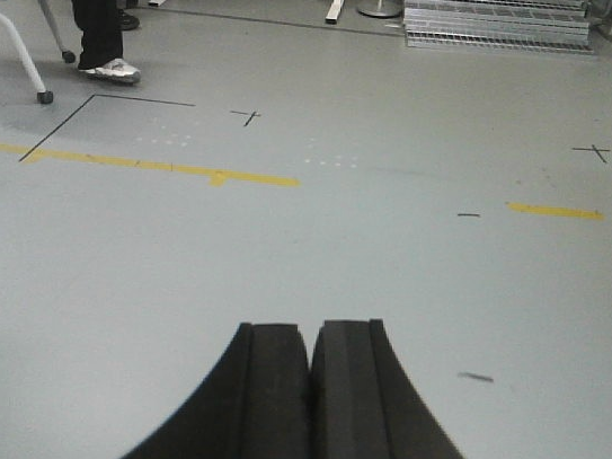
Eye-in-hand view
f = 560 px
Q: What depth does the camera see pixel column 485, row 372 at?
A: Approximately 1.23 meters
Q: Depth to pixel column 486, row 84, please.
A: Approximately 2.54 meters
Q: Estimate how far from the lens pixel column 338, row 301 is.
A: Approximately 1.38 meters
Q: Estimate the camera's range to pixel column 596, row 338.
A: Approximately 1.32 meters
